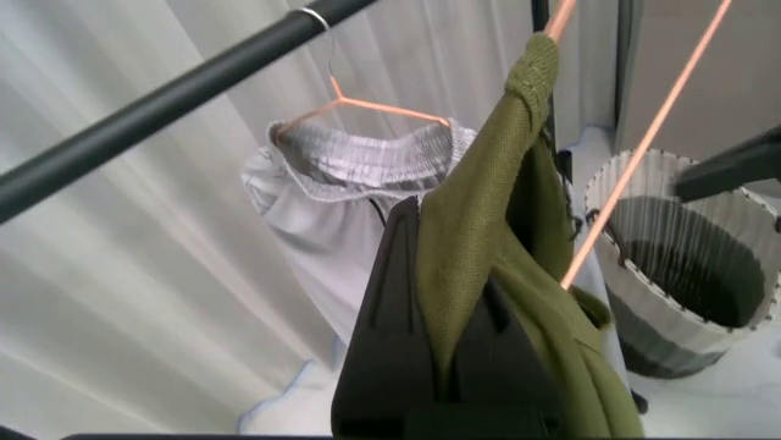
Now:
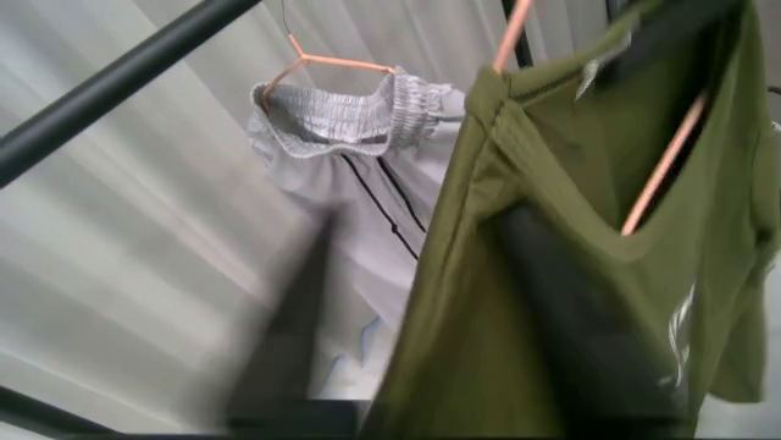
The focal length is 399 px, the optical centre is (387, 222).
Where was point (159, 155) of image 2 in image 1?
[155, 142]
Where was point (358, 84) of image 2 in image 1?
[368, 95]
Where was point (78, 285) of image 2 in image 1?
[50, 264]
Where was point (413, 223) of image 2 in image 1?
hidden
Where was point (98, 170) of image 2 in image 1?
hidden
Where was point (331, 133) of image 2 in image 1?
[350, 176]
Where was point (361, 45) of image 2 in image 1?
[379, 61]
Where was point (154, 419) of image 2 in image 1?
[111, 407]
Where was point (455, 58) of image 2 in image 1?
[467, 81]
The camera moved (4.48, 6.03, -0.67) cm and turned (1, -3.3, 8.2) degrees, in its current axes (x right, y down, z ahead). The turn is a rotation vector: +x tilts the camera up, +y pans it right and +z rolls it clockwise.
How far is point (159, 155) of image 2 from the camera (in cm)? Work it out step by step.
Match in image 1: (155, 142)
Lens distortion: small
With the camera's turn undone = (155, 142) rotated by (-1, 3.3, -8.2) degrees = (177, 183)
Disparity in y = 183 - 155 = 28 px
Pixels from centre = 183 - 222 = -39 px
Depth = (focal length * move down - pixels from centre * move ahead) / disparity = (399 * 6.03 - (-39) * (-0.67)) / 28 = (2405.97 - 26.13) / 28 = 2379.84 / 28 = 85.0 cm
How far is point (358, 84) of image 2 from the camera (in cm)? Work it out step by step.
Match in image 1: (368, 95)
Lens distortion: small
With the camera's turn undone = (368, 95) rotated by (-1, 3.3, -8.2) degrees = (374, 105)
Disparity in y = 105 - 84 = 21 px
Pixels from centre = 105 - 222 = -117 px
Depth = (focal length * move down - pixels from centre * move ahead) / disparity = (399 * 6.03 - (-117) * (-0.67)) / 21 = (2405.97 - 78.39) / 21 = 2327.58 / 21 = 110.8 cm
